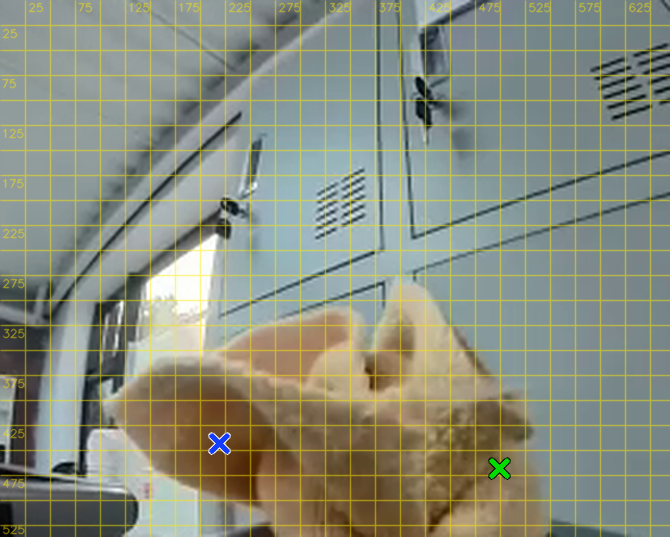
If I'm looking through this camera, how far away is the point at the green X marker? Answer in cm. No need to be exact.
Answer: The point at the green X marker lies at roughly 7 centimeters from the camera.
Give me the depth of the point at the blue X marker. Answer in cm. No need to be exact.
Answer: Looking through the camera, the point at the blue X marker is about 9 centimeters away.
